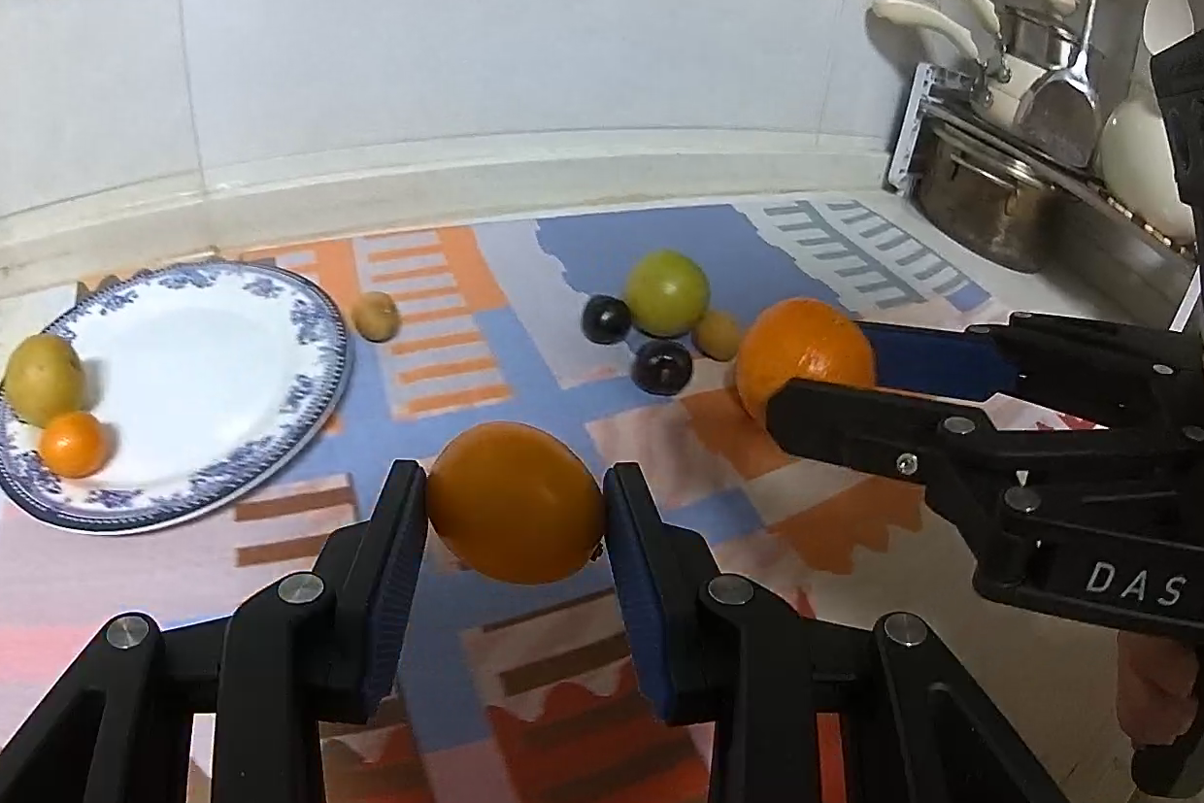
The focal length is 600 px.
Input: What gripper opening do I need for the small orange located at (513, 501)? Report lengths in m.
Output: ~0.037m
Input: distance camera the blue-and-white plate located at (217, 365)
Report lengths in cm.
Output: ~30.2cm
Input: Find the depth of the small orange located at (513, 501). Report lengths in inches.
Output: ~4.4in
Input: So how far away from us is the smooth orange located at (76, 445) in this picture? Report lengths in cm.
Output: ~21.9cm
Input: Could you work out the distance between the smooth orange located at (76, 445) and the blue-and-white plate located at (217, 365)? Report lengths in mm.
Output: ~97mm
